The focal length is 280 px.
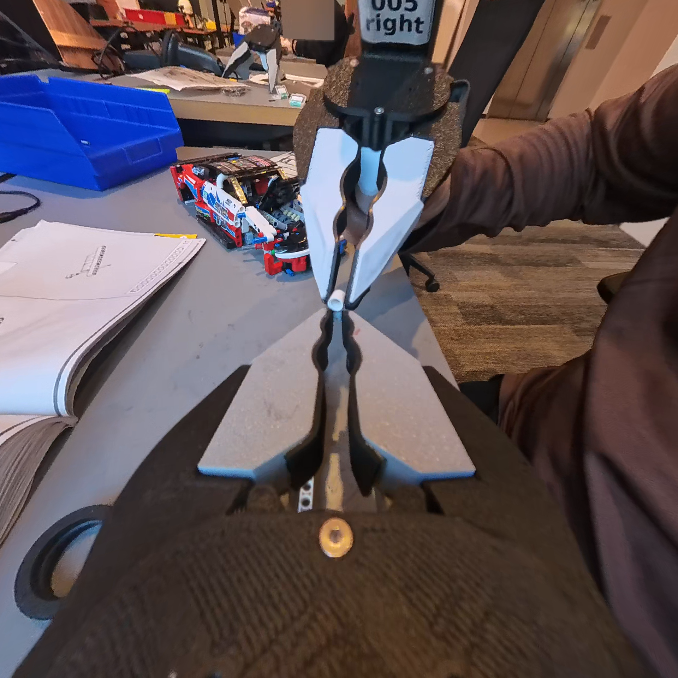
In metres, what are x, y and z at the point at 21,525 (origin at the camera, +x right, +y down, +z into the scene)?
(-0.166, 0.098, 0.149)

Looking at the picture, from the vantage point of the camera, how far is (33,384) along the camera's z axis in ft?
0.587

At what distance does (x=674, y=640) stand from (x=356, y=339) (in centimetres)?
24.1

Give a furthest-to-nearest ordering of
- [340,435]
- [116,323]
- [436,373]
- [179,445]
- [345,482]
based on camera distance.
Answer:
1. [116,323]
2. [340,435]
3. [345,482]
4. [436,373]
5. [179,445]

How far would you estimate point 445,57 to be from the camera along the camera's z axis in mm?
4345

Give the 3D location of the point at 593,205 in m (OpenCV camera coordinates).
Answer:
(0.269, -0.141, 0.301)

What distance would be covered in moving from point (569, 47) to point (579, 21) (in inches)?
9.92

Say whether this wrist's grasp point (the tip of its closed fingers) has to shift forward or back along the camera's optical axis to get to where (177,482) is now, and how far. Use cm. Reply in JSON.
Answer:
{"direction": "back", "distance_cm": 9.0}

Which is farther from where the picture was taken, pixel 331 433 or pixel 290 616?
pixel 331 433

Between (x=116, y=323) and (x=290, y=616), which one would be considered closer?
(x=290, y=616)

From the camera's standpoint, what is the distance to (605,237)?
6.891ft

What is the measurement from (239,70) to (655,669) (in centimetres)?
114.8

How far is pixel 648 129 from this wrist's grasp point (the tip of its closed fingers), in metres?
0.322

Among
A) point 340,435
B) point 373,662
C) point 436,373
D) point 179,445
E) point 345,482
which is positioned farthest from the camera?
point 340,435

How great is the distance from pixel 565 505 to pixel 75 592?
27.5 cm

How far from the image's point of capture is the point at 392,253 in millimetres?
140

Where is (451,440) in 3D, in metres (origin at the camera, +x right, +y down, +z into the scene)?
(0.028, 0.025, 0.071)

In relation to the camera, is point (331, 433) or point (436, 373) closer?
point (436, 373)

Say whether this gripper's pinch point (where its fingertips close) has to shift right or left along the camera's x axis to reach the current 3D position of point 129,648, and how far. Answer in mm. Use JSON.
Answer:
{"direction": "left", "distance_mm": 28}

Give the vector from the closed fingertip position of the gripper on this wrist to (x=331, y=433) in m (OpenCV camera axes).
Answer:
(-0.005, 0.081, 0.045)

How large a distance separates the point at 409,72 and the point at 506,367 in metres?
1.213

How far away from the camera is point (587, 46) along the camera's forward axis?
3.858 metres

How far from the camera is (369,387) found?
0.286ft

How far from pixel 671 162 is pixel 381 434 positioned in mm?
359

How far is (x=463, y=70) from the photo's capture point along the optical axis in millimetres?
1016

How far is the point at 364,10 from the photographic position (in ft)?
0.497

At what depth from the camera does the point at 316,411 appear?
7.9 cm
